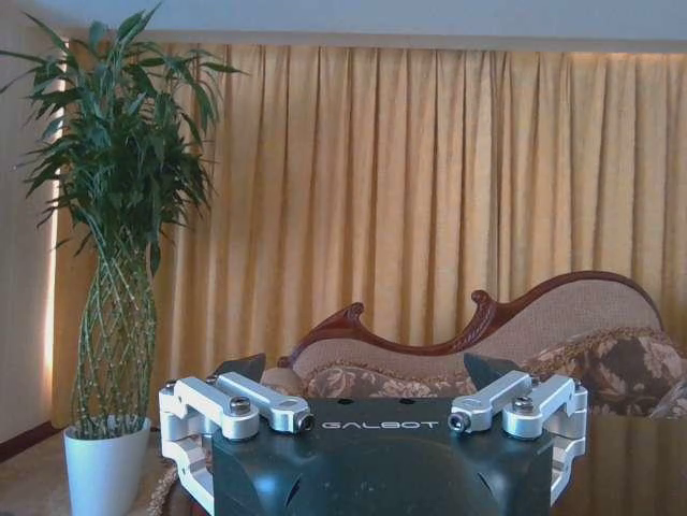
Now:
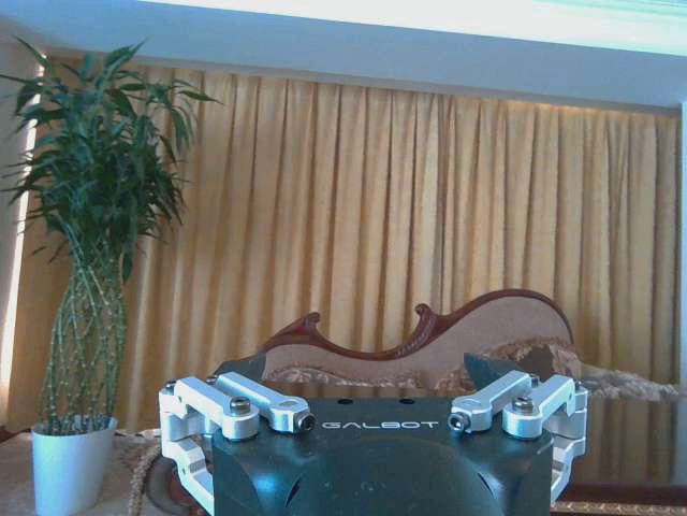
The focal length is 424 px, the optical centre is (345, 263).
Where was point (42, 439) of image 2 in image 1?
[73, 442]
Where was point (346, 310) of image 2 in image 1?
[391, 298]
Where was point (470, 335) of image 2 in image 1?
[538, 326]
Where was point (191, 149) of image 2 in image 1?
[218, 128]
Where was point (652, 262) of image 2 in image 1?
out of view
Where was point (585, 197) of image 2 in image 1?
[669, 160]
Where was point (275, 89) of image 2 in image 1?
[306, 58]
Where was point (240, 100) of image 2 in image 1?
[270, 73]
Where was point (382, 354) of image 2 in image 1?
[434, 348]
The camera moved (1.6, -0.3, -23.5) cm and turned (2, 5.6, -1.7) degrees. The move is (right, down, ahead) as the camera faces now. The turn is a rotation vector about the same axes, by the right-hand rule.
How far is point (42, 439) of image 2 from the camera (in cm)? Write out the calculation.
In image 1: (73, 442)
Lens distortion: small
Without the rotation = (73, 442) rotated by (-2, -5.6, 1.7) degrees = (-1, 464)
Shift in x = -1 - 42 = -43 px
Pixels from centre = -1 - 345 = -346 px
Depth = (focal length * move right - pixels from centre * move ahead) / shift = (424 * 1.6 - (-346) * (-23.5)) / (-43) = (678.4 - 8131) / (-43) = -7452.6 / (-43) = 173.3 cm
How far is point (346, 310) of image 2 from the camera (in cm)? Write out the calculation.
In image 1: (391, 298)
Lens distortion: small
Without the rotation = (391, 298) rotated by (-2, -5.6, 1.7) degrees = (348, 313)
Shift in y = 313 - 310 = 3 px, too small to triangulate
Depth: about 266.5 cm
